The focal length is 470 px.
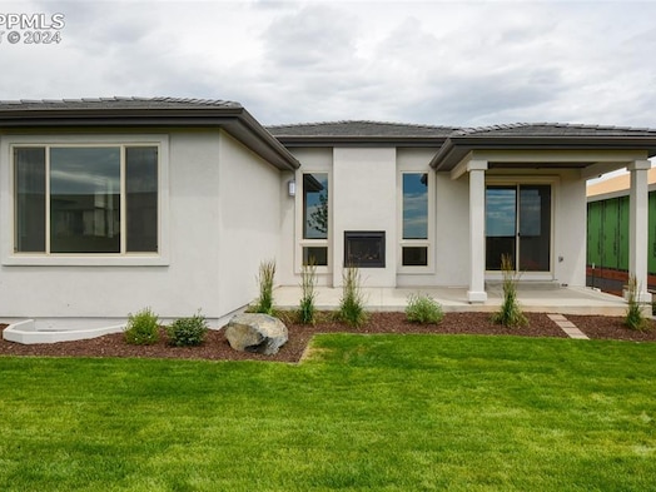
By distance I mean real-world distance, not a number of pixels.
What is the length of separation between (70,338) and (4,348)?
77 cm

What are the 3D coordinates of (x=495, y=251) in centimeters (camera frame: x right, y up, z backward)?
(391, -12, -1123)

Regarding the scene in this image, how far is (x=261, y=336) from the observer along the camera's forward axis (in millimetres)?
5926

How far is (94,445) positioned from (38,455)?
0.36 meters

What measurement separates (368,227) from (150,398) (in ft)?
23.3

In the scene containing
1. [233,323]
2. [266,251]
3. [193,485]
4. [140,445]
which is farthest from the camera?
[266,251]

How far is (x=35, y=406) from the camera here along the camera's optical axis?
13.6 ft

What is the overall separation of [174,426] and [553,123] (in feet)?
29.4

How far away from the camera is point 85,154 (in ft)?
22.3

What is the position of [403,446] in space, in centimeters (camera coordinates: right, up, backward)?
(56, -150, -355)

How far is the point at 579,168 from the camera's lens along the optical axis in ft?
35.5

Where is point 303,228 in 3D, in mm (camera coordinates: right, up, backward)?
(-582, 412, -11016)

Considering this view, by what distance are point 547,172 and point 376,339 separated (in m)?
6.86

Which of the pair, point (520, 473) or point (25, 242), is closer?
point (520, 473)

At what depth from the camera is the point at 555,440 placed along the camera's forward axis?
376 centimetres

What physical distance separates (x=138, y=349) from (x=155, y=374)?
1.07 m

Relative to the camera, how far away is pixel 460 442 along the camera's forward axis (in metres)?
3.65

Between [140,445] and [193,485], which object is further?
[140,445]

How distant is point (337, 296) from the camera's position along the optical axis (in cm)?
941

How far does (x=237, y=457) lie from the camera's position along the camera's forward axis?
3298 mm

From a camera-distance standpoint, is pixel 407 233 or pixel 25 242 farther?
pixel 407 233

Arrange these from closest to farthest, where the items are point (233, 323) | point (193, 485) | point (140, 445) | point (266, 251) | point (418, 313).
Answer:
point (193, 485)
point (140, 445)
point (233, 323)
point (418, 313)
point (266, 251)

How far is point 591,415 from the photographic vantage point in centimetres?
432
